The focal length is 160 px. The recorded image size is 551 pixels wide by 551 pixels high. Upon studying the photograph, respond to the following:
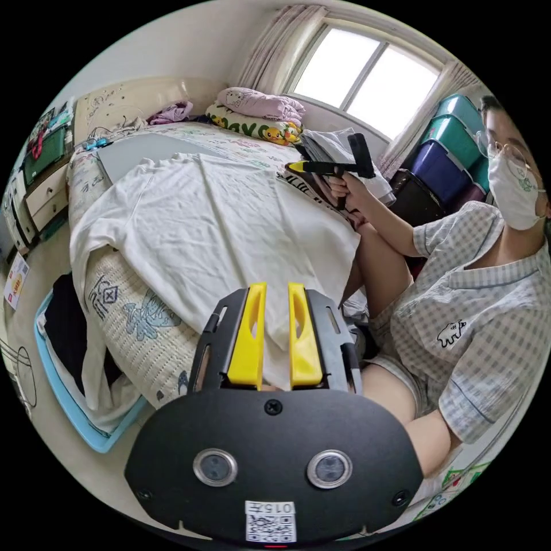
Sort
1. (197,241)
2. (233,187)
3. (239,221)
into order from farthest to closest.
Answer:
1. (233,187)
2. (239,221)
3. (197,241)

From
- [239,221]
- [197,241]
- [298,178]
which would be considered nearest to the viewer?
[197,241]

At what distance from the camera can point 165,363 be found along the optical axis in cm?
16.1

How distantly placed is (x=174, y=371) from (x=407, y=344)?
0.510 meters

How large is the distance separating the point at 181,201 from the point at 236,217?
5.69 inches

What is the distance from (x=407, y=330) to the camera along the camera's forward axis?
331mm

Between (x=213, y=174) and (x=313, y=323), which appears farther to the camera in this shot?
(x=213, y=174)

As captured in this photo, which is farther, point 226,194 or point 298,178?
point 298,178

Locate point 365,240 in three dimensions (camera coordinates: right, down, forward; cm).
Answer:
(30.8, -13.8, 50.3)

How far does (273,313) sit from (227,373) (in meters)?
0.171

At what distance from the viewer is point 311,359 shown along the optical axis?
6.7cm

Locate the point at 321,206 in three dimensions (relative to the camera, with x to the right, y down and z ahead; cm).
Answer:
(15.0, -25.4, 51.1)

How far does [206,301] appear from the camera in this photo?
212mm

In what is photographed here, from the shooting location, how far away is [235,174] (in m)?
0.446

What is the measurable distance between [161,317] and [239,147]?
3.111 feet

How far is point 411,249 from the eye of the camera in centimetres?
39.9

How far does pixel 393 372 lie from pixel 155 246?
61.3cm

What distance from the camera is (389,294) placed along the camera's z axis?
0.486m

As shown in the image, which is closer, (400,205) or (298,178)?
(298,178)

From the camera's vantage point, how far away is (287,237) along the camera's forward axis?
0.338m

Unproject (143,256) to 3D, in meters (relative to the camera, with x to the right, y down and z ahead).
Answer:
(-0.227, -0.039, 0.214)

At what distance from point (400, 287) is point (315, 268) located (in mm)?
383

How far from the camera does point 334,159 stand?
0.482m
